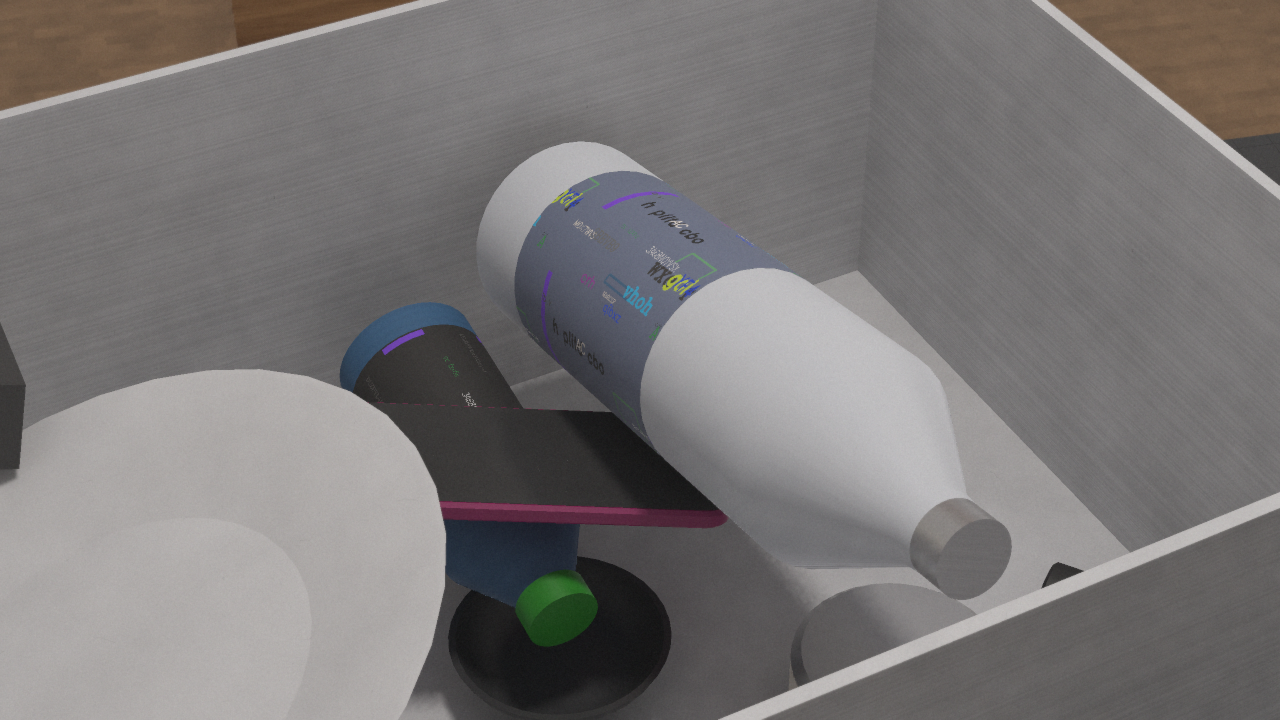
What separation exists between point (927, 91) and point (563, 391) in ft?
0.723

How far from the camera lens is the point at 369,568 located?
0.720 meters

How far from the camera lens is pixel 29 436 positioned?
2.666 feet

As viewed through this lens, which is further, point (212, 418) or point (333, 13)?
point (333, 13)

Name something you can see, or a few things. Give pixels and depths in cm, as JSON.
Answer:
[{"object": "phone", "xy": [548, 468], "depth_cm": 89.5}]

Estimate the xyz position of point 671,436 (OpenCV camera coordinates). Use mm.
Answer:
(12, 28, 839)

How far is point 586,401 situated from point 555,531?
0.567 feet

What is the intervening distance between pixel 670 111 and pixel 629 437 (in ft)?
0.589

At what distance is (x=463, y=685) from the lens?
0.936 meters

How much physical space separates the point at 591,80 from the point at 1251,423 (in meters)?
0.318

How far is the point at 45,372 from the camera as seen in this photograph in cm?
94.7

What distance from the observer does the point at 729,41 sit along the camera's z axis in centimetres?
101.8

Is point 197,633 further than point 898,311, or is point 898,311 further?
point 898,311

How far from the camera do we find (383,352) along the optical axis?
0.959 metres

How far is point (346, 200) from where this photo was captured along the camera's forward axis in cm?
96.9

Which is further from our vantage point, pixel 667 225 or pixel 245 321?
pixel 245 321

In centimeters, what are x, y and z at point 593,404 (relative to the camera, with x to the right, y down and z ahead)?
(-2.2, 2.1, 107.0)

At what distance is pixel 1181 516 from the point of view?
94.8 centimetres
